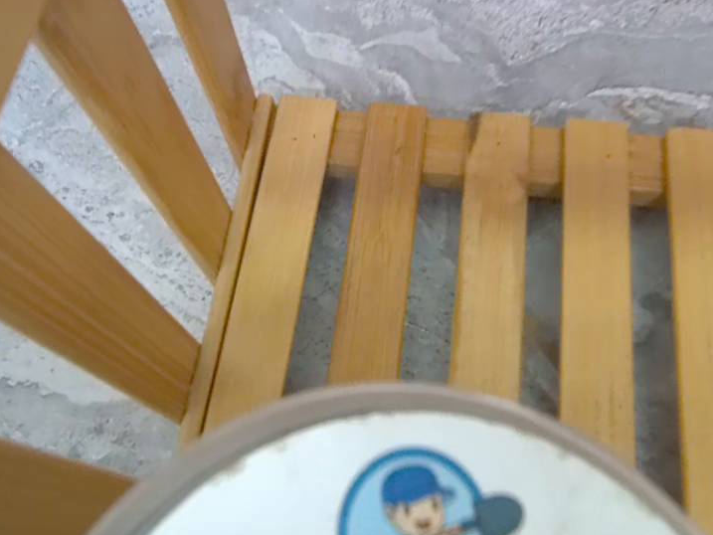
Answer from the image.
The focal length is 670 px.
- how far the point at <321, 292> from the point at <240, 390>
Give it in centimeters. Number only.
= 4.1
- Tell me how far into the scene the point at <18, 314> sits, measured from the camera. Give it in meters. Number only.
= 0.110
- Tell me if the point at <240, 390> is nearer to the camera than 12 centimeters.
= No
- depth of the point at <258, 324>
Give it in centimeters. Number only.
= 19.1
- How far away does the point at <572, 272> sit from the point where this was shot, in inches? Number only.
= 7.3
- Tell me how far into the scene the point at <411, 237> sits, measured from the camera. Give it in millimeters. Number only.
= 196
